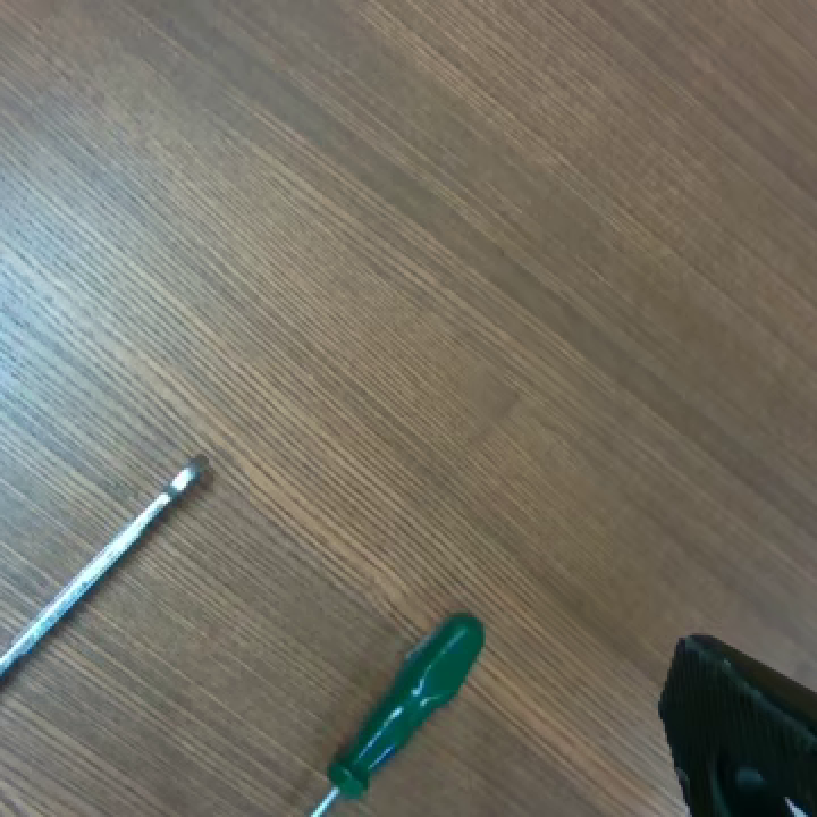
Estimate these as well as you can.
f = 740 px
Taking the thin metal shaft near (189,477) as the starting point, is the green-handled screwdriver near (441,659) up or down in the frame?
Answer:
Down
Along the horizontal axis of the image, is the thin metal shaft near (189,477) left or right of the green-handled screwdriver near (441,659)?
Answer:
Left
